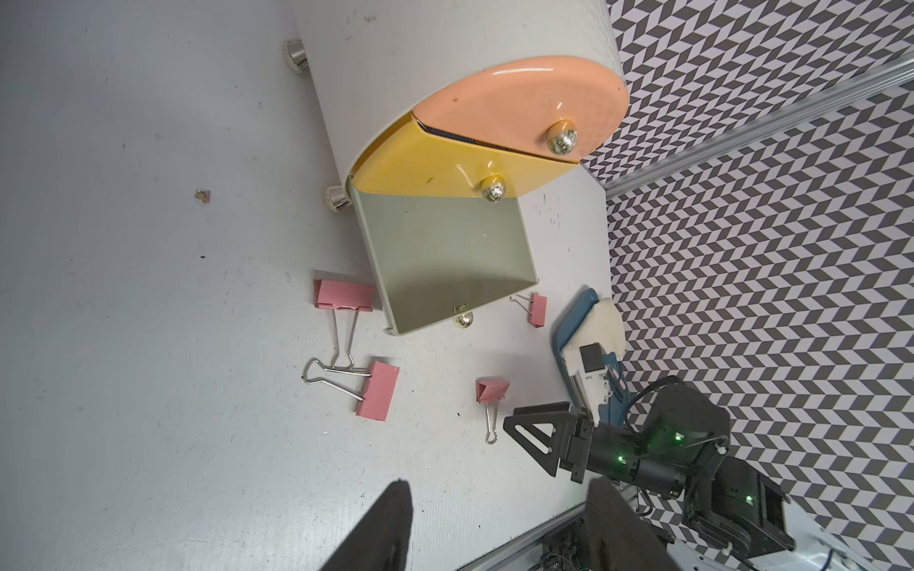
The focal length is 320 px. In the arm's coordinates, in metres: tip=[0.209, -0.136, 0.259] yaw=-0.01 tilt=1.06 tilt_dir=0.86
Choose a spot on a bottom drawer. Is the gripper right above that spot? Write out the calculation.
Bottom drawer: pixel (449, 248)
Going straight down, the gripper lands at: (483, 486)
Gap right in the image ~ 0.157 m, ignoring height (the point only appears left of the landing spot because of the viewpoint)
Gap up in the image ~ 0.182 m
Image right, in the arm's axes = (cos(yaw), sin(yaw)) = (cos(-0.01), sin(-0.01)) = (1.000, -0.010)
Image up, in the arm's axes = (-sin(yaw), cos(yaw)) = (0.010, 1.000)
Move = gap right * image right + gap up * image up = 0.157 * (1.000, -0.010) + 0.182 * (0.010, 1.000) = (0.159, 0.180) m
Target = tip + move = (0.209, -0.136) + (0.159, 0.180) = (0.368, 0.044) m
Distance to move = sqrt(0.159**2 + 0.180**2) = 0.240 m
Lined up (within 0.02 m)? 0.240 >= 0.02, so no
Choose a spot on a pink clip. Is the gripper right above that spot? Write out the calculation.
Pink clip: pixel (334, 294)
Going straight down, the gripper lands at: (483, 486)
Gap right in the image ~ 0.048 m, ignoring height (the point only appears left of the landing spot because of the viewpoint)
Gap up in the image ~ 0.112 m
Image right, in the arm's axes = (cos(yaw), sin(yaw)) = (cos(-0.01), sin(-0.01)) = (1.000, -0.010)
Image up, in the arm's axes = (-sin(yaw), cos(yaw)) = (0.010, 1.000)
Move = gap right * image right + gap up * image up = 0.048 * (1.000, -0.010) + 0.112 * (0.010, 1.000) = (0.049, 0.112) m
Target = tip + move = (0.209, -0.136) + (0.049, 0.112) = (0.258, -0.024) m
Distance to move = sqrt(0.049**2 + 0.112**2) = 0.122 m
Lined up (within 0.02 m)? 0.122 >= 0.02, so no
